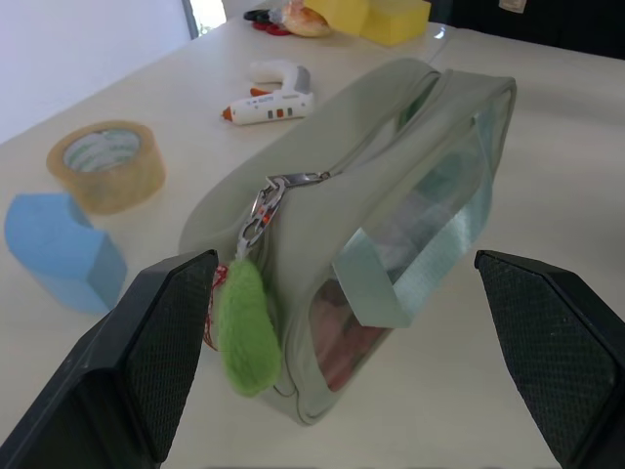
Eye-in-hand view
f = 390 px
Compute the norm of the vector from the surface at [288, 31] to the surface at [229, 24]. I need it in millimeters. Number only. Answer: 123
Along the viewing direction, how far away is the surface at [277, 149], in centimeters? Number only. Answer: 21.8
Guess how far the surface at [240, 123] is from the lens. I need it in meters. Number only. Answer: 0.463
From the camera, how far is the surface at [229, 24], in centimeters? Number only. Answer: 69.1
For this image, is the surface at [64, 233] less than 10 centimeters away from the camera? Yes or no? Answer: no
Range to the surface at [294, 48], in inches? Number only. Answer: 24.5
